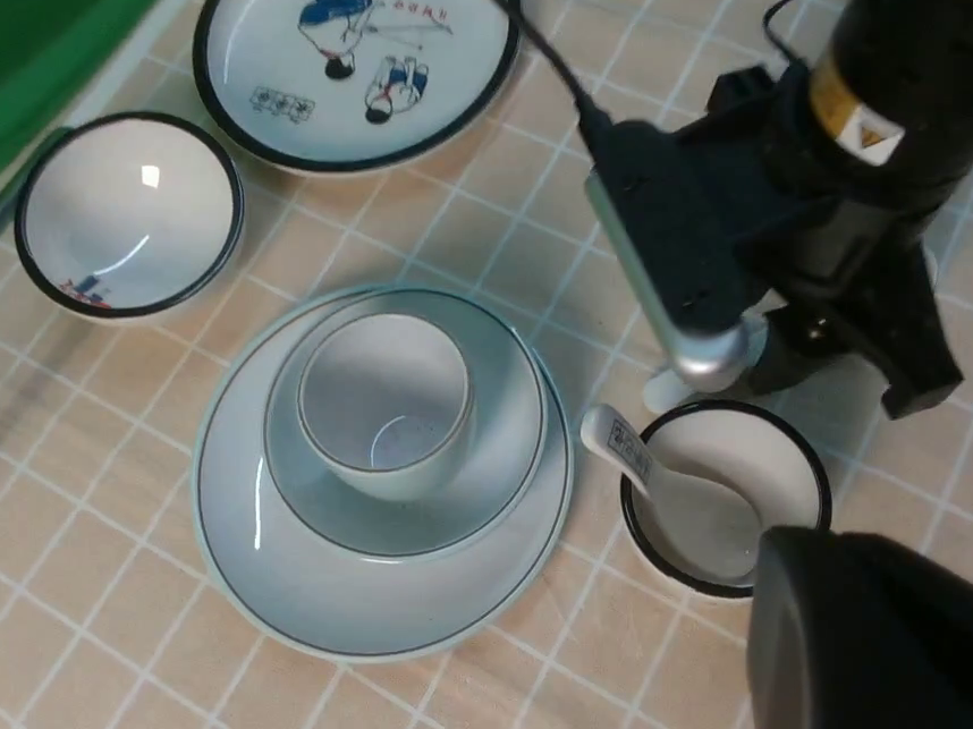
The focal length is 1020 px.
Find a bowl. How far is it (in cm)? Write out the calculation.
Location: (129, 203)
Edge pixels: (49, 297), (210, 136)
Apparent size = sqrt((210 - 49)^2 + (297 - 136)^2) = 228 px
Actual size: about 11.3 cm
Depth = focal length * actual size / apparent size = 1020 * 11.3 / 228 = 50.6 cm
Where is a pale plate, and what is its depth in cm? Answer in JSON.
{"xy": [356, 44], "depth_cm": 59.9}
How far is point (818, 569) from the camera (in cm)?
10.3
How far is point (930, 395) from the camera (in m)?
0.349
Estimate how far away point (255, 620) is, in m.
0.450
